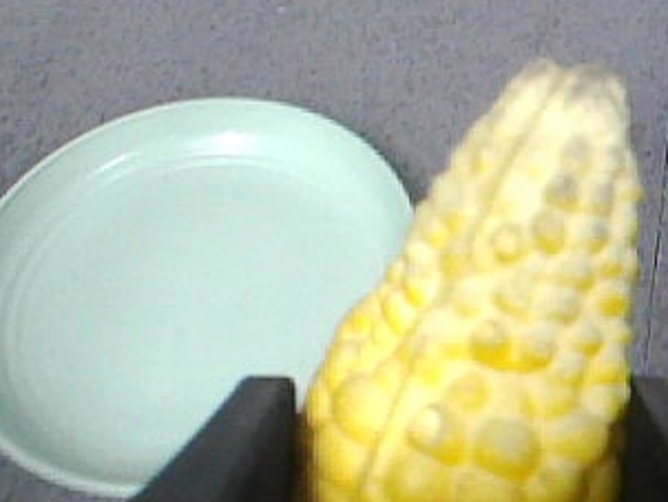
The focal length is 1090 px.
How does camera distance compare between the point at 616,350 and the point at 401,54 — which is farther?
the point at 401,54

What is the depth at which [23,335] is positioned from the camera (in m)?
0.496

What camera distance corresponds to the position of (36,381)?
482mm

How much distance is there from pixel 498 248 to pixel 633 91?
472mm

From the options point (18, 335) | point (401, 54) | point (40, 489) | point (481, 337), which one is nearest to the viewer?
point (481, 337)

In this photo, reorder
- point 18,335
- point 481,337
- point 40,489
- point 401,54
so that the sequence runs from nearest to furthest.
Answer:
point 481,337 < point 40,489 < point 18,335 < point 401,54

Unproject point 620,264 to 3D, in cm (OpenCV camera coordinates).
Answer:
(2.9, 0.1, 11.0)

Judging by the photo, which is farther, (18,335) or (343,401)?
(18,335)

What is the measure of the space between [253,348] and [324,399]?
37.0 centimetres

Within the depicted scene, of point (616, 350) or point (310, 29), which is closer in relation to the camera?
point (616, 350)

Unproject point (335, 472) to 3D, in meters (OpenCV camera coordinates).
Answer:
(0.000, 0.021, 0.108)

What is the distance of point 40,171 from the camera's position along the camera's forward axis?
1.744 ft

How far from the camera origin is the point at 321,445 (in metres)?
0.111

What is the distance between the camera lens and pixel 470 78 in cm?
57.2

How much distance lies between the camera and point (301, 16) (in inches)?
24.19

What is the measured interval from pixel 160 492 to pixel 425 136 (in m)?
0.468

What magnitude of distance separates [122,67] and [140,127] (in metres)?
0.075

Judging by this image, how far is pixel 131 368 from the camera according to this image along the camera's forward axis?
484 mm

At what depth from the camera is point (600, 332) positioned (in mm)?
107

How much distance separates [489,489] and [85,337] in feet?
1.355

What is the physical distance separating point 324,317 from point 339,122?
0.403ft

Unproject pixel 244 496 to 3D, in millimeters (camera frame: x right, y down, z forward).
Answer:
(-7, 20, 95)

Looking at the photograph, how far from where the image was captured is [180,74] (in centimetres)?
59.7
